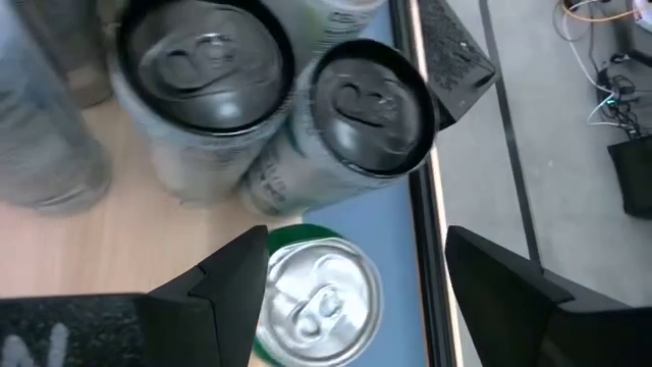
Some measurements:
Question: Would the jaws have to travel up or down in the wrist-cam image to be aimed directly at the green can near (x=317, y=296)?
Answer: Move down in the image.

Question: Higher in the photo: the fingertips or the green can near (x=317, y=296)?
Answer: In the photo, the fingertips appear higher than the green can near (x=317, y=296).

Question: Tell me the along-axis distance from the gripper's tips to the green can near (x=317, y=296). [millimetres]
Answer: 13 millimeters or so.

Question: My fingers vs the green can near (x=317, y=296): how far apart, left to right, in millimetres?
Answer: Roughly 16 millimeters left.

